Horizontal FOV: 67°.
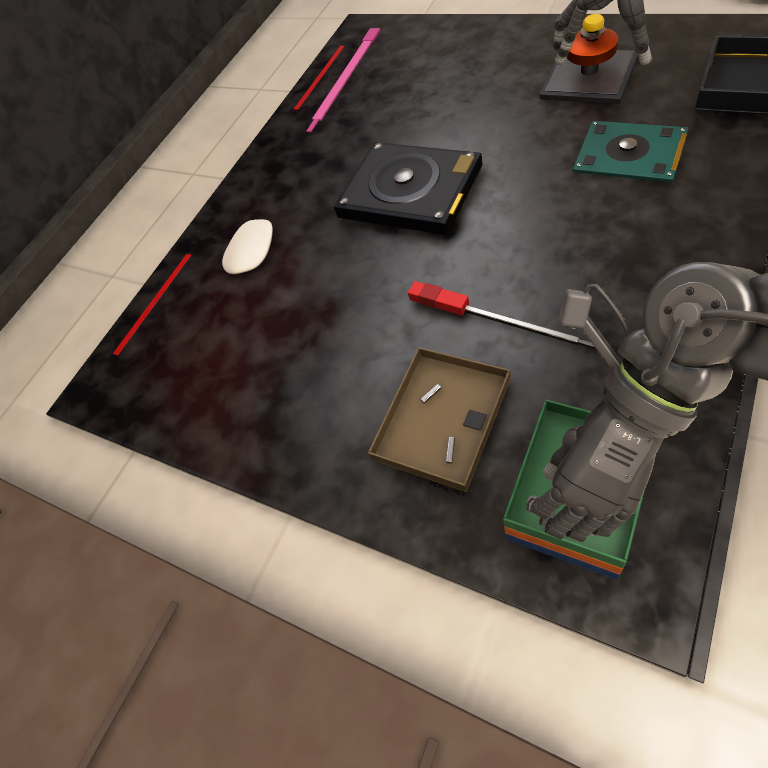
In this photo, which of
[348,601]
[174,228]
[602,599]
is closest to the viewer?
[602,599]

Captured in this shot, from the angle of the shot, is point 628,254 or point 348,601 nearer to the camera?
point 348,601

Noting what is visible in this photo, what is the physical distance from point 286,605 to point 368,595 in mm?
108

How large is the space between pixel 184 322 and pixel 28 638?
546 millimetres

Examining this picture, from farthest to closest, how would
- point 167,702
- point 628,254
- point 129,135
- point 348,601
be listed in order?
point 129,135 > point 628,254 > point 348,601 > point 167,702

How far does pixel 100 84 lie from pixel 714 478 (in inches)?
53.87

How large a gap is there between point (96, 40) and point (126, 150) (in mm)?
214

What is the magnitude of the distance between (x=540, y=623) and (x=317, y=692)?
268 mm

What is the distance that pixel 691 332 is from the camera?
1.199 ft

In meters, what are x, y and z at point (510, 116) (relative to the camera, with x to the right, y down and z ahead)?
(0.244, -0.515, 1.106)

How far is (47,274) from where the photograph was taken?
1190mm

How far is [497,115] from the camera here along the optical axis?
111.6 cm

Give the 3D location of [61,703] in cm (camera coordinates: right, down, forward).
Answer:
(-33.1, 32.8, 58.9)

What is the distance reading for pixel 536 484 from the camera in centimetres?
67.0

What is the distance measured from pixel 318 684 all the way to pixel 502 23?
134.9 centimetres

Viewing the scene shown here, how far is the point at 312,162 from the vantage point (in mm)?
1170

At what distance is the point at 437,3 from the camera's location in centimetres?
140.7

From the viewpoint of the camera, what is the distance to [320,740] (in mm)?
520

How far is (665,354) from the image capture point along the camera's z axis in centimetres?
36.8

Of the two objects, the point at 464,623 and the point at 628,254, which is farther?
the point at 628,254

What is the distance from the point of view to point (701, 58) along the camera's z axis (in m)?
1.069

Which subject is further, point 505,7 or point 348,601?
point 505,7

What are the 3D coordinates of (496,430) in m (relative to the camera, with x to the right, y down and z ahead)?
(0.152, 0.063, 0.776)
